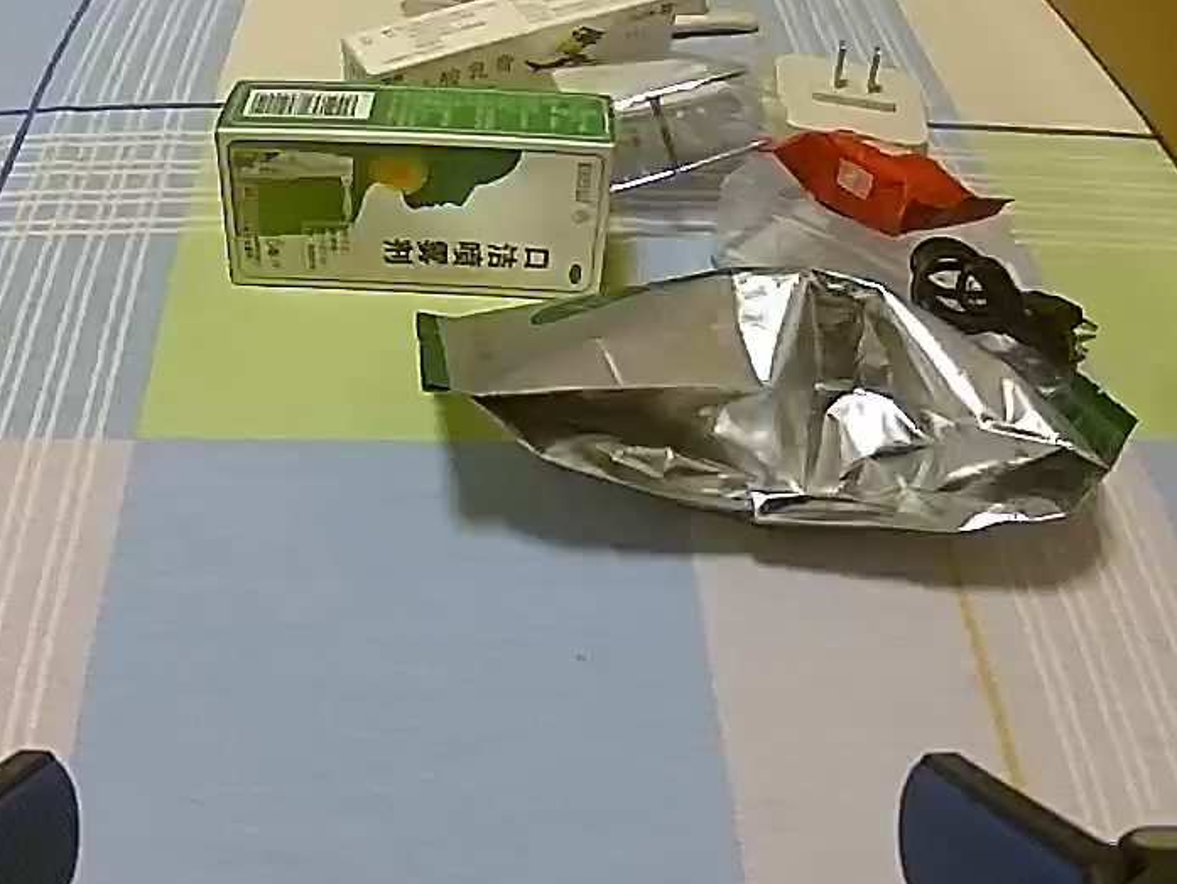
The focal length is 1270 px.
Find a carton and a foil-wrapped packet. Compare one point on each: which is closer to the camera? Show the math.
Carton: at (524, 36), depth ≈ 42.8 cm
Foil-wrapped packet: at (759, 394), depth ≈ 30.6 cm
Depths: 30.6 < 42.8
Closer to the camera: foil-wrapped packet
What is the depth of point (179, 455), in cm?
34.0
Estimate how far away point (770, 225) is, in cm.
38.1
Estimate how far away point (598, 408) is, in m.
0.300
